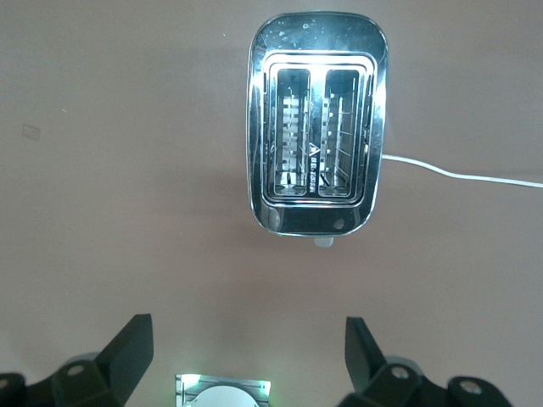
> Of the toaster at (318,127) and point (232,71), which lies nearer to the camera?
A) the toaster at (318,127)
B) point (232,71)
A
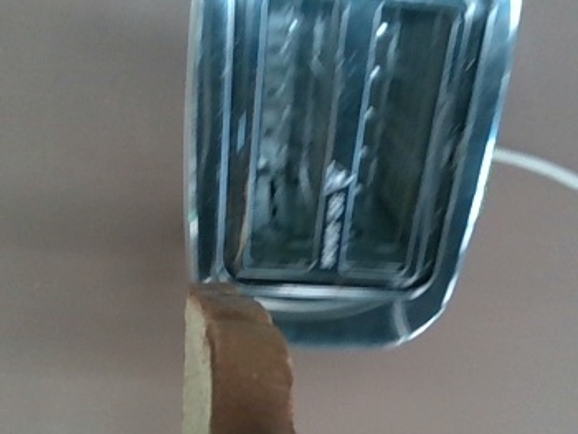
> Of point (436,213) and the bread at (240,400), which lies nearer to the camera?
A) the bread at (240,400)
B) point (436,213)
A
